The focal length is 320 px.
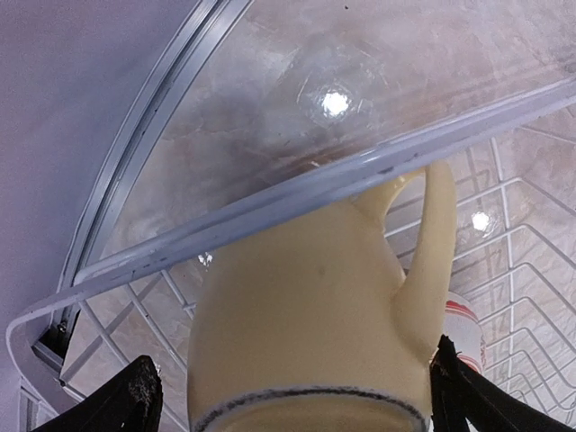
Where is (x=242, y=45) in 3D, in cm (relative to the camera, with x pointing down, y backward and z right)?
(-9.0, -15.0, -2.4)

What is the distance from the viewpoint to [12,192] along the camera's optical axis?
128 mm

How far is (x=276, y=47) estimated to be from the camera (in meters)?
0.151

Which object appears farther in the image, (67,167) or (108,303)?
(108,303)

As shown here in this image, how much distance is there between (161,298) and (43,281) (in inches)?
4.98

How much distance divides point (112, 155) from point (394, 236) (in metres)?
0.203

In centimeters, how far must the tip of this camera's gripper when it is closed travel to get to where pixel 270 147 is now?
11.4

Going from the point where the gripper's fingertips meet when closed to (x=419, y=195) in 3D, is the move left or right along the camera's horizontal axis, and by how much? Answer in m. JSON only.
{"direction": "right", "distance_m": 0.076}

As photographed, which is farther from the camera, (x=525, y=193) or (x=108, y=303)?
(x=108, y=303)

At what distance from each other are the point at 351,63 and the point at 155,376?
16.8 cm

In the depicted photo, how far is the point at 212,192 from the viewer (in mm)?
174

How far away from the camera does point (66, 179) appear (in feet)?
0.582

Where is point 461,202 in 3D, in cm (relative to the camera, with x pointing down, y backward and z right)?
(-0.9, -17.7, 10.7)

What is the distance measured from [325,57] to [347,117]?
35mm

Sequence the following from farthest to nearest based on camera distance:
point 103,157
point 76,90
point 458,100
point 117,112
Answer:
point 103,157
point 117,112
point 458,100
point 76,90

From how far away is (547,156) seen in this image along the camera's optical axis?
16.8cm

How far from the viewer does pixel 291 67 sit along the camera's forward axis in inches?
6.07

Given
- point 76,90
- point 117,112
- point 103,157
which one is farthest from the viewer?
point 103,157

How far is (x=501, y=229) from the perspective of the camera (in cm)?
18.3

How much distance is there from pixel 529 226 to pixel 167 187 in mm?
243

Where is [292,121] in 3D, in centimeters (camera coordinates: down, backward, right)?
(-5.0, -16.3, 0.2)

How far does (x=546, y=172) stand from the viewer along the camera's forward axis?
0.171 meters

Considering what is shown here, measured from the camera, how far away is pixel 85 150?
179 mm

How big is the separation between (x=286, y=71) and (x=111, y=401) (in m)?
0.160

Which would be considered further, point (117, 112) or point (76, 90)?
point (117, 112)

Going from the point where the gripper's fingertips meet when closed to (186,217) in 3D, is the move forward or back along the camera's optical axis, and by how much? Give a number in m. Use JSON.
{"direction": "forward", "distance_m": 0.084}

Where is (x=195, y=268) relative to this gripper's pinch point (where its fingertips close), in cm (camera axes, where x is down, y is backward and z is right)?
(-1.9, -9.5, -5.9)
